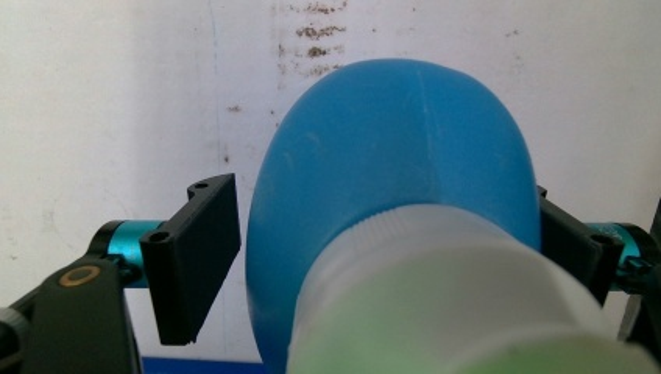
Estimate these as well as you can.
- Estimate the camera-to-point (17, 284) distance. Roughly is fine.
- 23 cm
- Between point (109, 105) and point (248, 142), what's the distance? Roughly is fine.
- 9 cm
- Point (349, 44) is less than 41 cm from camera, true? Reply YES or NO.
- YES
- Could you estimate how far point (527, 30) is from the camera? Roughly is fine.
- 20 cm
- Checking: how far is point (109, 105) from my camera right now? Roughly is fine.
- 20 cm
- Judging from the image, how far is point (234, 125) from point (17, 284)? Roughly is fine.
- 19 cm
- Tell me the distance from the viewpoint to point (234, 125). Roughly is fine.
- 21 cm
